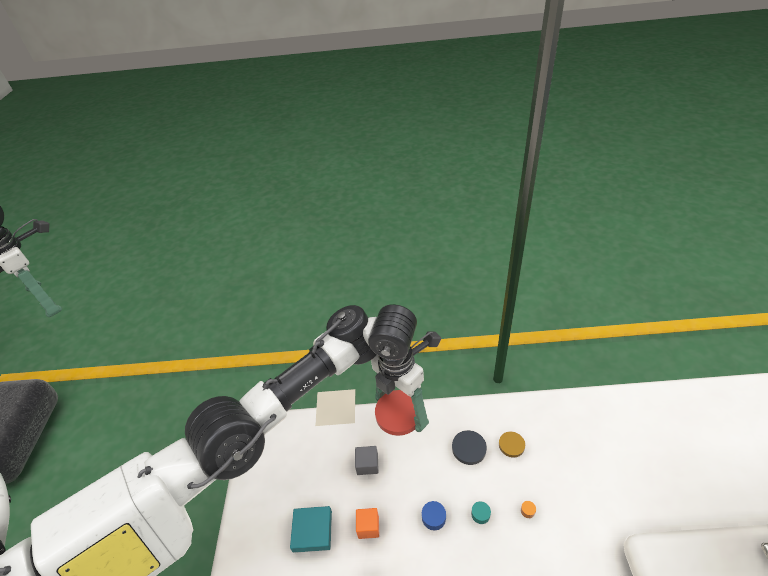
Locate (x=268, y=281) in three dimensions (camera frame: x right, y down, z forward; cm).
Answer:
(-65.5, -3.7, 274.8)

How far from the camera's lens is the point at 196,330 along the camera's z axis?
252.0 centimetres

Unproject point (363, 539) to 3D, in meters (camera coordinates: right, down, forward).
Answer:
(-0.043, 0.527, 1.016)

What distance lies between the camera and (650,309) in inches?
93.95

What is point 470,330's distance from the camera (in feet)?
7.805

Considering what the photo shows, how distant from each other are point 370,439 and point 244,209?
8.092 feet

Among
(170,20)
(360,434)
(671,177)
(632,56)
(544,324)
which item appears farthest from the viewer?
(170,20)

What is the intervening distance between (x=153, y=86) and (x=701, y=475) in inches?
221.49

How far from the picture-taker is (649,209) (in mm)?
2949

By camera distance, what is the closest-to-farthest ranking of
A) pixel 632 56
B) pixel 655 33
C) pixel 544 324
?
1. pixel 544 324
2. pixel 632 56
3. pixel 655 33

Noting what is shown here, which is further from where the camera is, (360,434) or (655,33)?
(655,33)

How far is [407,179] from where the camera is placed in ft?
11.142

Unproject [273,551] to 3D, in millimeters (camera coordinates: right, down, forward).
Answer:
(-231, 550, 1013)

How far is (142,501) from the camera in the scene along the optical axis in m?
0.679

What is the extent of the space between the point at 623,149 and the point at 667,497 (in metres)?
3.031

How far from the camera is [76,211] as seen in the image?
135.00 inches

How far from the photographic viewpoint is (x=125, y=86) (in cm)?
510.0

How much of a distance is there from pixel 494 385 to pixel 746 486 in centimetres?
114.7

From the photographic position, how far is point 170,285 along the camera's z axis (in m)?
2.788

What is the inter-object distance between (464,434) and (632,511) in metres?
0.376

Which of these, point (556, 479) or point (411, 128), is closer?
point (556, 479)

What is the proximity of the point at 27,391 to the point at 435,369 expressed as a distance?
5.859ft

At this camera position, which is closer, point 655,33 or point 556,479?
point 556,479
